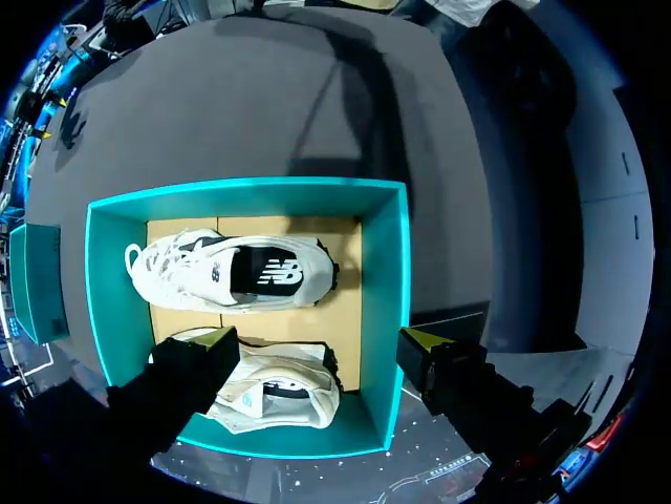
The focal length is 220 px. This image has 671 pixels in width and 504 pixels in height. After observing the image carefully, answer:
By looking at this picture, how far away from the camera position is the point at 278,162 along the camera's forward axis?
0.31 m

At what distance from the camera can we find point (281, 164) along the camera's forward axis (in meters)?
0.31

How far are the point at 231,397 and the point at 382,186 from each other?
26.9 cm

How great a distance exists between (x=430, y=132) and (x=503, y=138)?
0.26 m

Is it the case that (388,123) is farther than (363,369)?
Yes

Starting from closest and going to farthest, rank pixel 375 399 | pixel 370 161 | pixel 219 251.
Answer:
pixel 219 251, pixel 375 399, pixel 370 161

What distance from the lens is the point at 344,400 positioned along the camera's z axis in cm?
28.8

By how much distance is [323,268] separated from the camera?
202mm

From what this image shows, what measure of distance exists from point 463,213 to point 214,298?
40.4 centimetres

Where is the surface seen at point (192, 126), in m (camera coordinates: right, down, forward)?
(-0.243, -0.223, 0.295)

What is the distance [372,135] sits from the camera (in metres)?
0.33

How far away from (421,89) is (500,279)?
0.43 m

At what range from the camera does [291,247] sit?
206mm

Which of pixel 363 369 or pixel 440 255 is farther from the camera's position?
pixel 440 255

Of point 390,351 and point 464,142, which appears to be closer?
point 390,351

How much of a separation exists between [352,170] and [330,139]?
0.06 meters

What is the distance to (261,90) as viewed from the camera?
1.014 ft

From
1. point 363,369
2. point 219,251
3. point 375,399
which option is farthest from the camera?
point 363,369

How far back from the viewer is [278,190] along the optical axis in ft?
0.61

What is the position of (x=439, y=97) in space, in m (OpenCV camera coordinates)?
(0.241, -0.333, 0.348)

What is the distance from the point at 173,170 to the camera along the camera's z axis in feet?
0.96

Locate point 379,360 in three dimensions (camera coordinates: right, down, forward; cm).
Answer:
(5.9, 12.7, 23.3)

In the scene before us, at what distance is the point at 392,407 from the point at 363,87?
0.49 m
